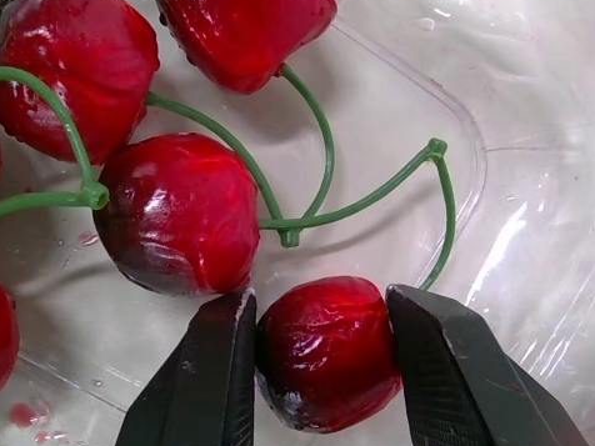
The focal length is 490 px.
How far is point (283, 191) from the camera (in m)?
0.110
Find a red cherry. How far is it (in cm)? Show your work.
Position in the image: (176, 226)
Opposite edges: (94, 214), (255, 214)
Span in the image = 255 - 94 = 161 px
Physical span ≈ 2.8 cm
Distance from the camera = focal length * physical span / span in the image = 490 * 2.8 / 161 = 8.5 cm
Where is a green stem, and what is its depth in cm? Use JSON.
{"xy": [288, 73], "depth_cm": 10.3}
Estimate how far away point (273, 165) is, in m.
0.109
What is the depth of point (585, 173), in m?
0.114
